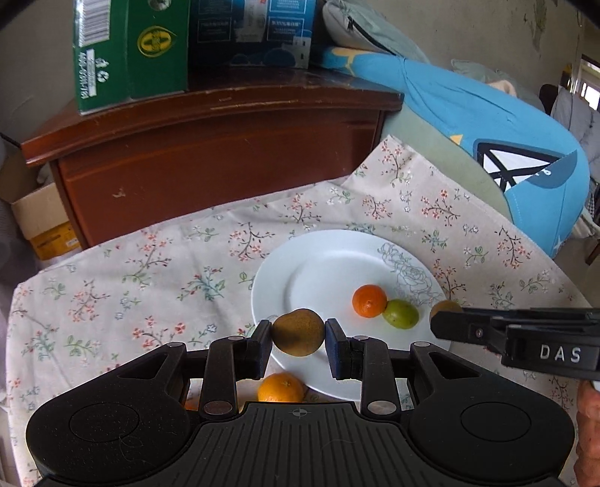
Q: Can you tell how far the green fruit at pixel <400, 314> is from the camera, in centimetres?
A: approximately 24.5 centimeters
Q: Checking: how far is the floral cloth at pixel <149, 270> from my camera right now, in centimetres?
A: approximately 27.9 centimeters
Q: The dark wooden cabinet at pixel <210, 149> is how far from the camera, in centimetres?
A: approximately 28.9 centimeters
